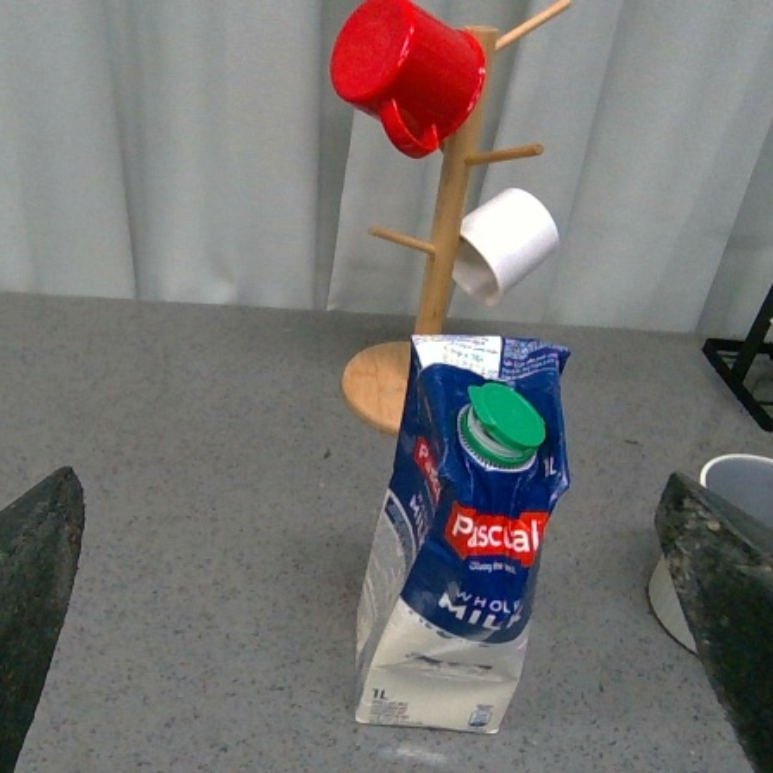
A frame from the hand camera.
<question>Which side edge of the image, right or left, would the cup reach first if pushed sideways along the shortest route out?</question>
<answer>right</answer>
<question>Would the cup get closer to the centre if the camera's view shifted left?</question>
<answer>no</answer>
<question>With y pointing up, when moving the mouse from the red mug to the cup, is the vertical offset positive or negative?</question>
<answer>negative</answer>
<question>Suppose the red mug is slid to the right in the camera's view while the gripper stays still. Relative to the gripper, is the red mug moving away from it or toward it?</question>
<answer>away from it</answer>
